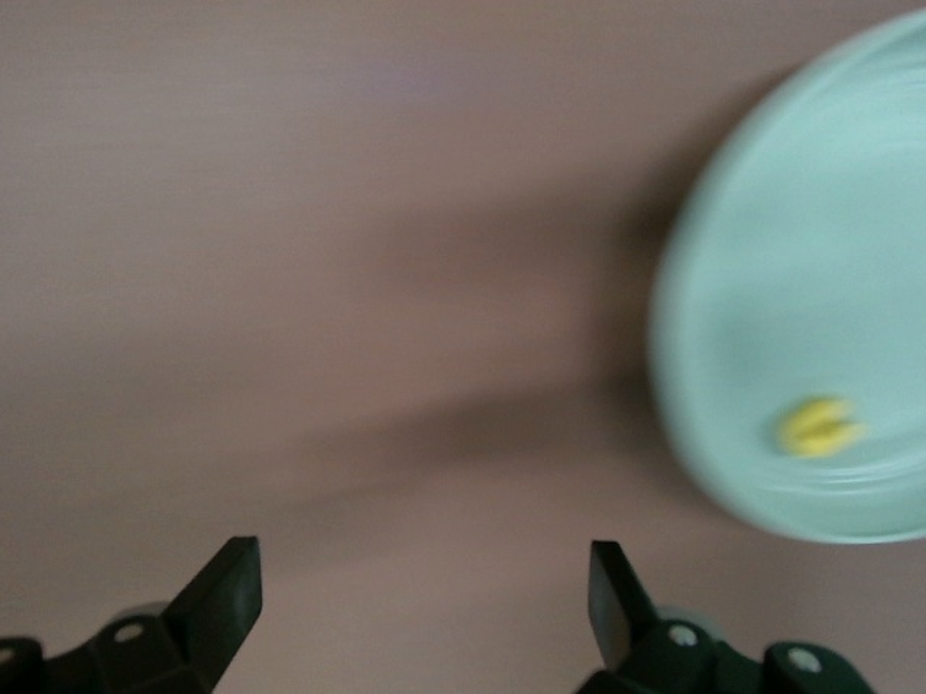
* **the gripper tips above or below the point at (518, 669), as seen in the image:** above
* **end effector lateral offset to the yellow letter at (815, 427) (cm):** 15.7 right
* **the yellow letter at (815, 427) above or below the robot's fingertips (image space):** above
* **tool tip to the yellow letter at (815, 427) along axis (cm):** 6.9
